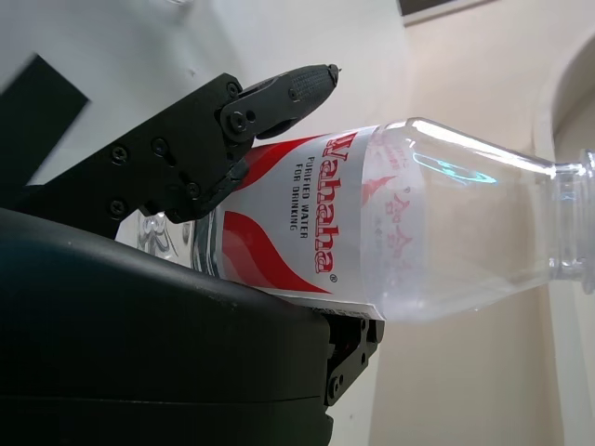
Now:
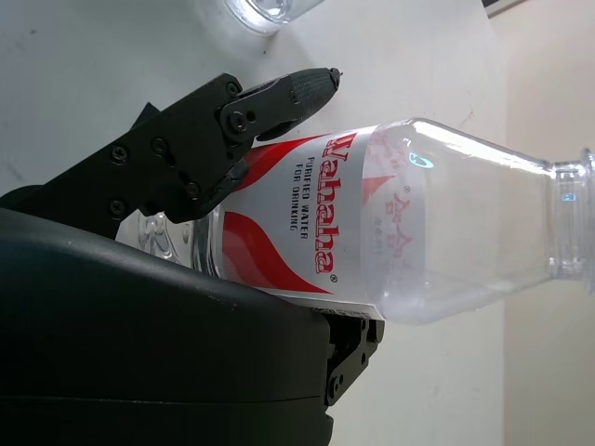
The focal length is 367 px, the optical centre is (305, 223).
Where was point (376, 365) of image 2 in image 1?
hidden
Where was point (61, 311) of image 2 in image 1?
on the gripper
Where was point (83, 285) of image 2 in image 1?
on the gripper
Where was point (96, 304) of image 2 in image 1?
on the gripper
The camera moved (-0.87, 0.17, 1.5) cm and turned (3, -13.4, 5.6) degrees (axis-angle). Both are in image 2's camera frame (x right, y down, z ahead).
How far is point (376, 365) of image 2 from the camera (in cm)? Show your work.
Match in image 1: hidden, so can't triangulate
Depth by eye ≈ 29.6 cm
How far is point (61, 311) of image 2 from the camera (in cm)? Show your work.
Match in image 1: it moves with the camera, so can't triangulate
Depth by eye ≈ 4.8 cm
